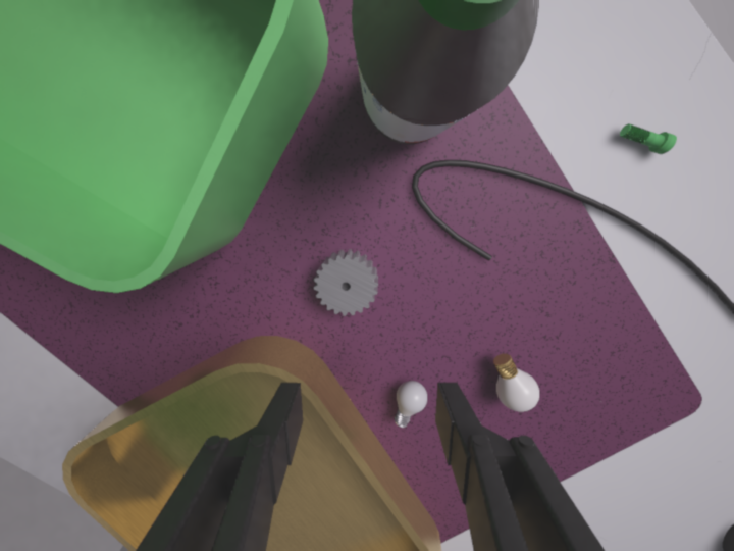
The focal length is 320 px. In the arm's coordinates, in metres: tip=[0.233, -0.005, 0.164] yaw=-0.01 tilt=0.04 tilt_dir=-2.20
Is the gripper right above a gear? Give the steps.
Gear: at (350, 273)
Going straight down, the gripper lands at: (372, 305)
Offset right in the picture ≈ -0.015 m
Offset up in the picture ≈ 0.031 m
Picture right, in the arm's axes = (cos(yaw), sin(yaw)) = (cos(-0.01), sin(-0.01)) = (1.000, -0.010)
Picture up, in the arm's axes = (-sin(yaw), cos(yaw)) = (0.010, 1.000)
Move = offset right × picture right + offset up × picture up = -0.015 × (1.000, -0.010) + 0.031 × (0.010, 1.000) = (-0.015, 0.031) m
Goal = tip + move = (0.233, -0.005) + (-0.015, 0.031) = (0.218, 0.026) m
Distance to move = √((-0.015)² + 0.031²) = 0.034 m
Lined up (within 0.02 m)? 0.034 ≥ 0.02, so no
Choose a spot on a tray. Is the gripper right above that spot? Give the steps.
Tray: at (230, 407)
Going straight down, the gripper lands at: (372, 305)
Offset right in the picture ≈ -0.123 m
Offset up in the picture ≈ -0.097 m
Picture right, in the arm's axes = (cos(yaw), sin(yaw)) = (cos(-0.01), sin(-0.01)) = (1.000, -0.010)
Picture up, in the arm's axes = (-sin(yaw), cos(yaw)) = (0.010, 1.000)
Move = offset right × picture right + offset up × picture up = -0.123 × (1.000, -0.010) + (-0.097) × (0.010, 1.000) = (-0.124, -0.096) m
Goal = tip + move = (0.233, -0.005) + (-0.124, -0.096) = (0.109, -0.101) m
Distance to move = √((-0.124)² + (-0.096)²) = 0.157 m
Lined up (within 0.02 m)? 0.157 ≥ 0.02, so no
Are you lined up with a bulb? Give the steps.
Bulb: at (409, 401)
Going straight down, the gripper lands at: (372, 305)
Offset right in the picture ≈ 0.029 m
Offset up in the picture ≈ -0.071 m
Picture right, in the arm's axes = (cos(yaw), sin(yaw)) = (cos(-0.01), sin(-0.01)) = (1.000, -0.010)
Picture up, in the arm's axes = (-sin(yaw), cos(yaw)) = (0.010, 1.000)
Move = offset right × picture right + offset up × picture up = 0.029 × (1.000, -0.010) + (-0.071) × (0.010, 1.000) = (0.028, -0.071) m
Goal = tip + move = (0.233, -0.005) + (0.028, -0.071) = (0.261, -0.076) m
Distance to move = √(0.028² + (-0.071)²) = 0.076 m
Lined up (within 0.02 m)? 0.076 ≥ 0.02, so no
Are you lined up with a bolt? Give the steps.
Bolt: at (649, 138)
Going straight down, the gripper lands at: (372, 305)
Offset right in the picture ≈ 0.173 m
Offset up in the picture ≈ 0.119 m
Picture right, in the arm's axes = (cos(yaw), sin(yaw)) = (cos(-0.01), sin(-0.01)) = (1.000, -0.010)
Picture up, in the arm's axes = (-sin(yaw), cos(yaw)) = (0.010, 1.000)
Move = offset right × picture right + offset up × picture up = 0.173 × (1.000, -0.010) + 0.119 × (0.010, 1.000) = (0.174, 0.117) m
Goal = tip + move = (0.233, -0.005) + (0.174, 0.117) = (0.407, 0.112) m
Distance to move = √(0.174² + 0.117²) = 0.210 m
Lined up (within 0.02 m)? 0.210 ≥ 0.02, so no
